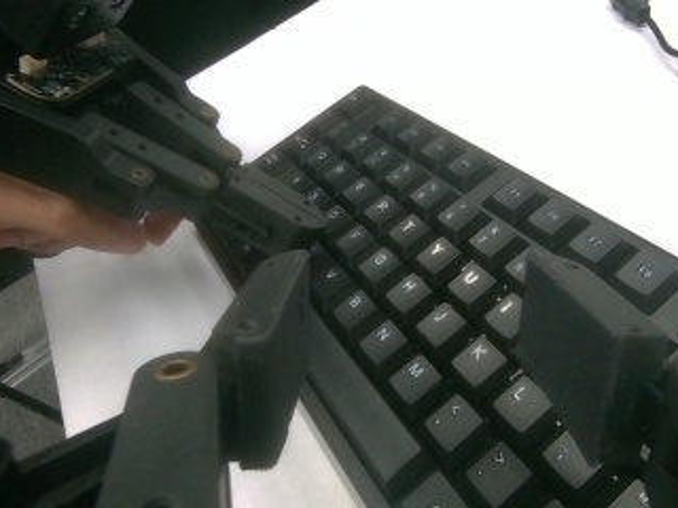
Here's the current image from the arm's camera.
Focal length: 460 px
I'd like the distance from the camera to the point at (x=418, y=407).
1. 9.7 inches
2. 5.7 inches
-> 2
Is it more than 4 inches from the camera to the point at (x=225, y=193)?
1. No
2. Yes
-> 2
From this vantage point, how far off is the point at (x=573, y=407)?
1. 2.1 inches
2. 3.0 inches
-> 2
Give the 3D distance separating the point at (x=299, y=310) and the point at (x=564, y=168).
1. 6.8 inches
2. 13.4 inches
3. 3.5 inches
-> 1
How far from the camera would you say the point at (x=551, y=87) is?
1. 18.7 inches
2. 9.8 inches
-> 2
How far is the point at (x=164, y=140) from me, looking through this camera?
1. 3.6 inches
2. 7.6 inches
3. 2.4 inches
4. 5.2 inches
-> 2
What depth does the camera see the point at (x=564, y=168) at?
1. 5.1 inches
2. 8.3 inches
-> 2
